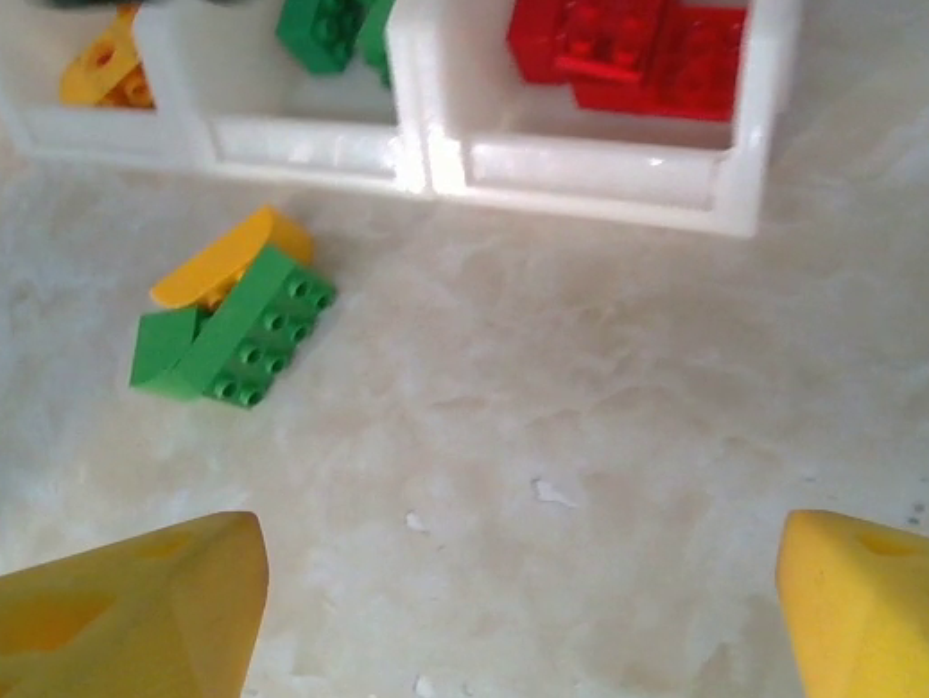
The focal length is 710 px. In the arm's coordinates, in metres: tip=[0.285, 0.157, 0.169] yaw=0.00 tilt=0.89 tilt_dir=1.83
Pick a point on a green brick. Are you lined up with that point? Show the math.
Green brick: at (269, 313)
Where the gripper would land if it went straight down: (665, 564)
Offset right in the picture ≈ -0.143 m
Offset up in the picture ≈ 0.093 m
Picture right, in the arm's axes = (cos(yaw), sin(yaw)) = (cos(0.00), sin(0.00)) = (1.000, 0.000)
Picture up, in the arm's axes = (-sin(yaw), cos(yaw)) = (0.000, 1.000)
Move = offset right · picture right + offset up · picture up = -0.143 · (1.000, 0.000) + 0.093 · (0.000, 1.000) = (-0.143, 0.093) m
Goal = tip + move = (0.285, 0.157) + (-0.143, 0.093) = (0.142, 0.250) m
Length of the move = √((-0.143)² + 0.093²) = 0.171 m
Lined up (within 0.02 m)? 0.171 ≥ 0.02, so no
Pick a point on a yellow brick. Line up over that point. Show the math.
Yellow brick: at (205, 280)
Where the gripper would land if it went straight down: (665, 564)
Offset right in the picture ≈ -0.175 m
Offset up in the picture ≈ 0.110 m
Picture right, in the arm's axes = (cos(yaw), sin(yaw)) = (cos(0.00), sin(0.00)) = (1.000, 0.000)
Picture up, in the arm's axes = (-sin(yaw), cos(yaw)) = (0.000, 1.000)
Move = offset right · picture right + offset up · picture up = -0.175 · (1.000, 0.000) + 0.110 · (0.000, 1.000) = (-0.175, 0.110) m
Goal = tip + move = (0.285, 0.157) + (-0.175, 0.110) = (0.110, 0.267) m
Length of the move = √((-0.175)² + 0.110²) = 0.207 m
Already lined up (within 0.02 m)? 0.207 ≥ 0.02, so no
